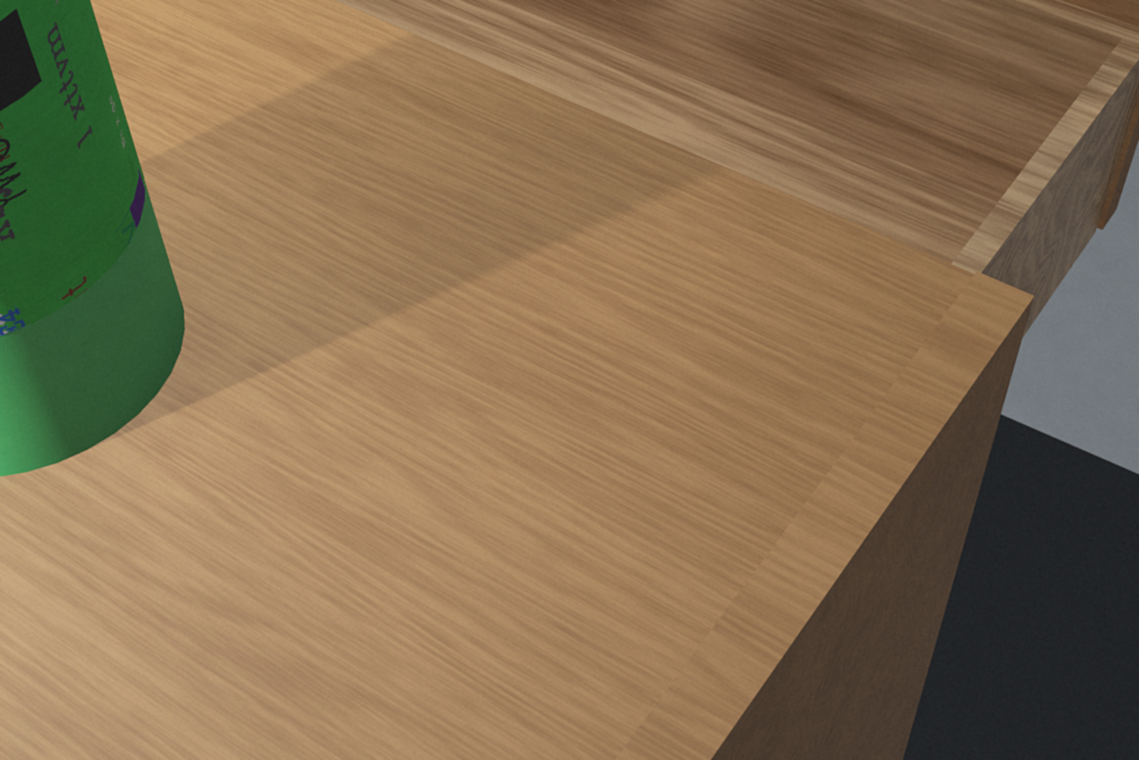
Measure how far point (x=78, y=225) and point (x=623, y=727) are from each other. I need it in centimeters. Leave out the unit.
14.1
Work out how far point (x=976, y=403) is from the camera's viewpoint. I need it in centimeters. Leave out the unit.
35.5
Can you tell if point (x=975, y=485) is closer to the camera than point (x=623, y=727)?
No.
Next: point (x=78, y=225) or point (x=347, y=177), which is closer to the camera?
point (x=78, y=225)
I'm trying to figure out if point (x=1129, y=755) or point (x=795, y=410) is closer to the camera. Which?
point (x=795, y=410)
